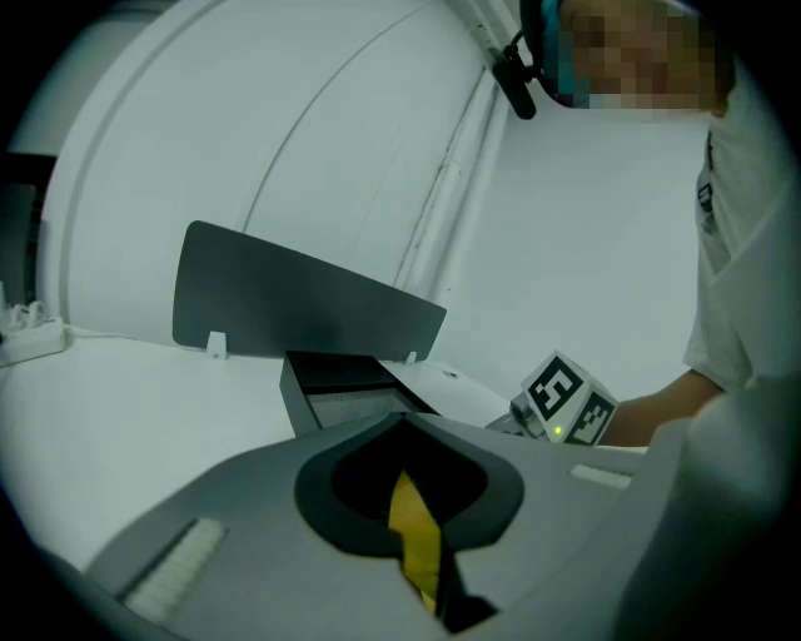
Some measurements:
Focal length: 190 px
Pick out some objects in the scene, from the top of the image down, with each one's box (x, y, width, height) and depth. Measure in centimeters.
1. dark gray desk divider: [173, 222, 273, 139]; 33.5 cm
2. black open box: [280, 351, 159, 85]; 26.1 cm

